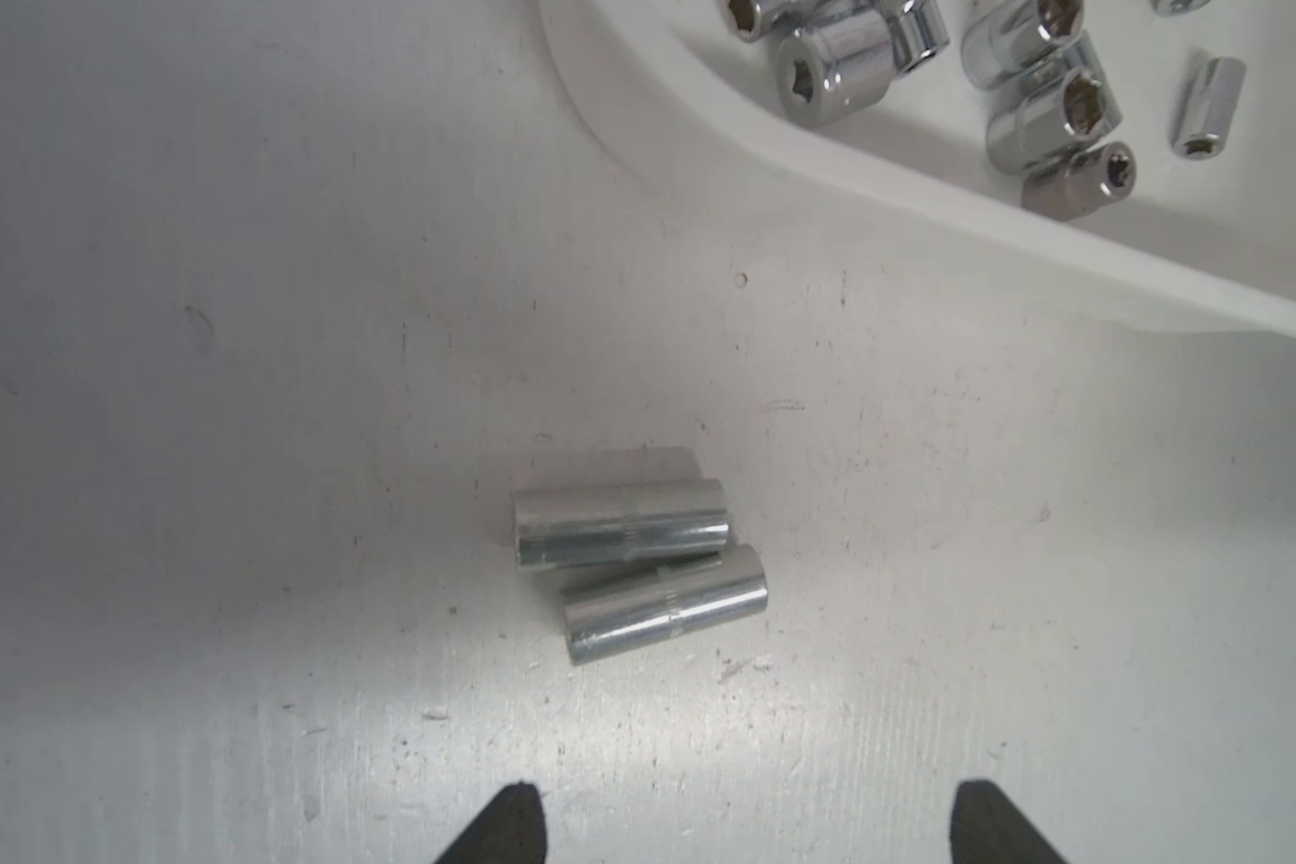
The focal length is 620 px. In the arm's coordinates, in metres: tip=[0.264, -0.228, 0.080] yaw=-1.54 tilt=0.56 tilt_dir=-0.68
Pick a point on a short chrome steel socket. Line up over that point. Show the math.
Short chrome steel socket: pixel (1029, 25)
Where the gripper would land: (625, 665)
Gap right in the picture: about 0.108 m
Gap up in the picture: about 0.149 m
Picture right, in the arm's axes = (cos(yaw), sin(yaw)) = (cos(-1.54), sin(-1.54)) = (0.031, -1.000)
Picture up, in the arm's axes = (-sin(yaw), cos(yaw)) = (1.000, 0.031)
Move = gap right * picture right + gap up * picture up = 0.108 * (0.031, -1.000) + 0.149 * (1.000, 0.031) = (0.152, -0.103) m
Goal = tip + move = (0.264, -0.228) + (0.152, -0.103) = (0.416, -0.331) m
Distance to move = sqrt(0.152^2 + (-0.103)^2) = 0.184 m
Lined up before moving (within 0.02 m)? 0.184 >= 0.02, so no
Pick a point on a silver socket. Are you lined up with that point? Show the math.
Silver socket: pixel (1207, 117)
Where the gripper would land: (625, 665)
Gap right in the picture: about 0.198 m
Gap up in the picture: about 0.144 m
Picture right, in the arm's axes = (cos(yaw), sin(yaw)) = (cos(-1.54), sin(-1.54)) = (0.031, -1.000)
Picture up, in the arm's axes = (-sin(yaw), cos(yaw)) = (1.000, 0.031)
Move = gap right * picture right + gap up * picture up = 0.198 * (0.031, -1.000) + 0.144 * (1.000, 0.031) = (0.150, -0.194) m
Goal = tip + move = (0.264, -0.228) + (0.150, -0.194) = (0.414, -0.422) m
Distance to move = sqrt(0.150^2 + (-0.194)^2) = 0.245 m
Lined up (within 0.02 m)? 0.245 >= 0.02, so no
